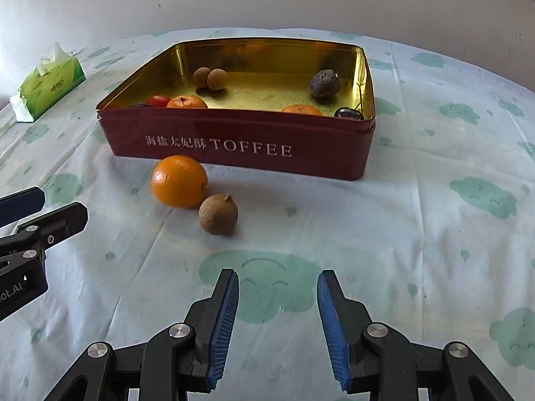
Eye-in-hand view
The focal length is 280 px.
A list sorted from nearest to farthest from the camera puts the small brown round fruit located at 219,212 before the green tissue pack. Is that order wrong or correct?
correct
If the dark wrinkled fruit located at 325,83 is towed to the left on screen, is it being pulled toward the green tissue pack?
yes
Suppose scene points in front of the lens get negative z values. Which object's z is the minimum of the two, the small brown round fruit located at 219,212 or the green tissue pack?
the green tissue pack
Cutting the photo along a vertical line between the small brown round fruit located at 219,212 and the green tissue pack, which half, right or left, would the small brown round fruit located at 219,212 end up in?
right
